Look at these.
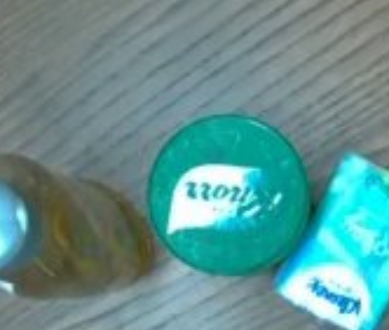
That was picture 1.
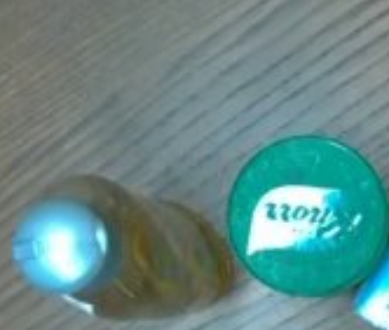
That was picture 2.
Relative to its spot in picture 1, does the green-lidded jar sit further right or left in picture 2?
right
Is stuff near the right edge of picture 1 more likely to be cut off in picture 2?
yes
